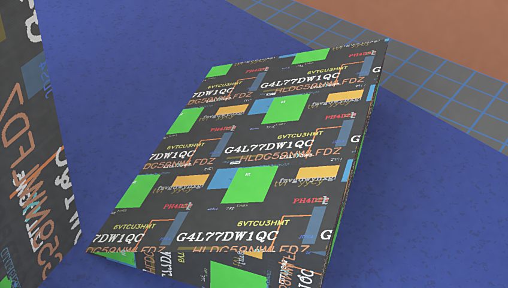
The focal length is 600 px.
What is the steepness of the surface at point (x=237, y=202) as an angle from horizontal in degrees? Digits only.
23

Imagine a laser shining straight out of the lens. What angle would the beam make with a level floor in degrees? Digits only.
41

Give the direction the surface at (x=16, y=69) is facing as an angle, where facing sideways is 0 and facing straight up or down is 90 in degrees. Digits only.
0

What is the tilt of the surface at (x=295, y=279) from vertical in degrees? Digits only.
0

